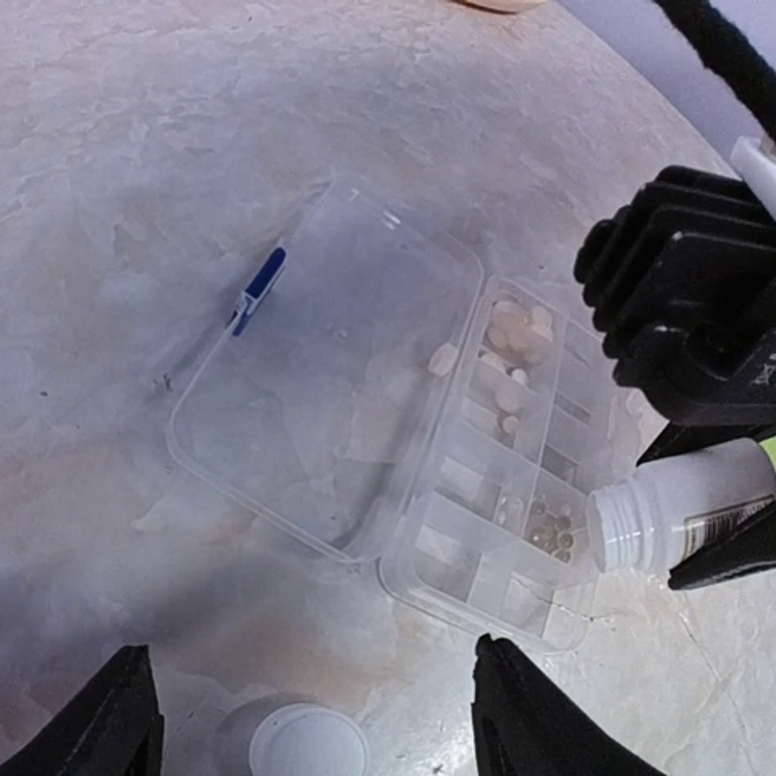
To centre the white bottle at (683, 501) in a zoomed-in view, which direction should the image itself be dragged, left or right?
Left
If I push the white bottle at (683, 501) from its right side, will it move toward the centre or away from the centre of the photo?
Toward the centre
